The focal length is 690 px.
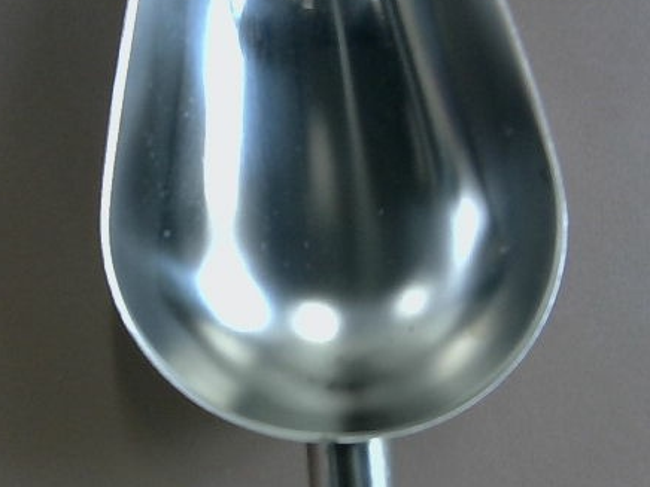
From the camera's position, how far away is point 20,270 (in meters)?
0.181

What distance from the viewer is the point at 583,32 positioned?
0.193m

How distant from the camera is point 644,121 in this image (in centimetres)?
19.3

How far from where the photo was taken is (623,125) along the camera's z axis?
19.3 centimetres

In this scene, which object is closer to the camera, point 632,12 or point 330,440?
point 330,440

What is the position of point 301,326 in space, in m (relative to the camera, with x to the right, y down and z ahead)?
(-0.006, 0.020, 0.168)

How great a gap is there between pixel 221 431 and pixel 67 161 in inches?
3.31

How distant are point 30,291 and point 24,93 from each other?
0.053 meters

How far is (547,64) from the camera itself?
7.55 inches

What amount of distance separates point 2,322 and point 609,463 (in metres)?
0.170

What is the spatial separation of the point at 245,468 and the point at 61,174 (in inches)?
3.71

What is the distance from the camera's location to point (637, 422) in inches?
7.54

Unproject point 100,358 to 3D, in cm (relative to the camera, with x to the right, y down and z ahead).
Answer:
(-6.1, 3.1, 18.2)

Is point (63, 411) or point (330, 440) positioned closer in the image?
point (330, 440)

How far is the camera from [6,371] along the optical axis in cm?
18.1

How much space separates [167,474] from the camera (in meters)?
0.183

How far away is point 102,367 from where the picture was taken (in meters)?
0.182

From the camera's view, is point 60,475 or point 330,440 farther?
point 60,475

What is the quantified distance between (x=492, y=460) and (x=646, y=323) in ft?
0.182

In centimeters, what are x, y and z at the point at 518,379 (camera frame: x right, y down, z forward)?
(5.2, 3.7, 18.9)
